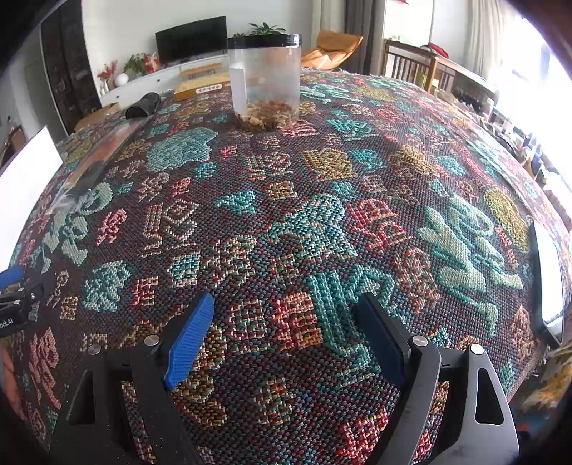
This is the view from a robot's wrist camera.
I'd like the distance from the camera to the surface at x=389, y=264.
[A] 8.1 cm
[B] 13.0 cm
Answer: [B]
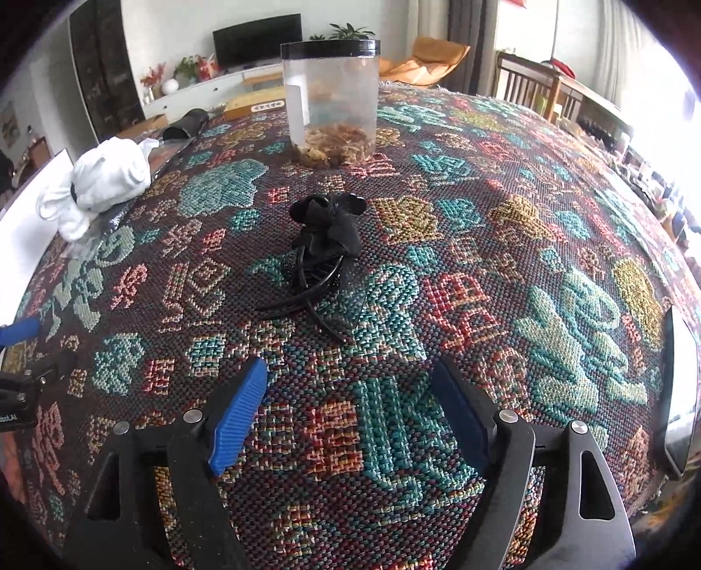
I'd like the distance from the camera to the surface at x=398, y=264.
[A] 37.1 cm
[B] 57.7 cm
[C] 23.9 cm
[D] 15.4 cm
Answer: [D]
